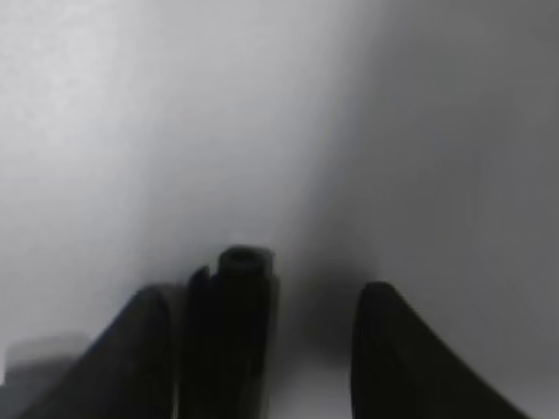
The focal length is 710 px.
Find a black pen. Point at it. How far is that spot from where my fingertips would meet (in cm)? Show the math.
Where the fingertips would meet: at (265, 342), depth ≈ 12.1 cm
Black pen: at (229, 317), depth ≈ 11.3 cm
Ahead = object depth − fingertip depth = 11.3 − 12.1 = -0.8 cm
Right of the fingertips ≈ -0.6 cm
Down from the fingertips ≈ -0.6 cm
Distance = √(ahead² + right² + down²) = √((-0.8)² + (-0.6)² + (-0.6)²) = 1.2 cm
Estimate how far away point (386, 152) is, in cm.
11.1
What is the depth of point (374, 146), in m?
0.111
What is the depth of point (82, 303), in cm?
11.9
